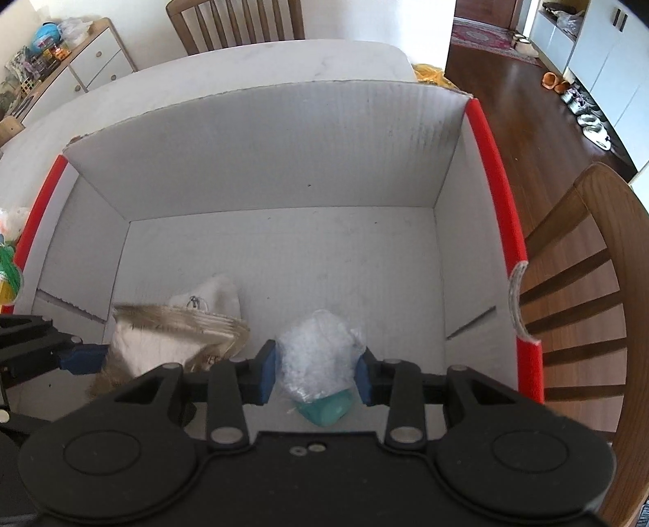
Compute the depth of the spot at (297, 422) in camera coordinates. 174 mm.
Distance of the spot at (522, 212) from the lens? 1072 mm.
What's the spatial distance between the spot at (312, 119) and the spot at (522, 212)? 1251 mm.
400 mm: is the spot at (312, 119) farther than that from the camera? No.
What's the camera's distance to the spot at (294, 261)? 218 mm.
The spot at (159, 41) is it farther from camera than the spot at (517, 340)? Yes.
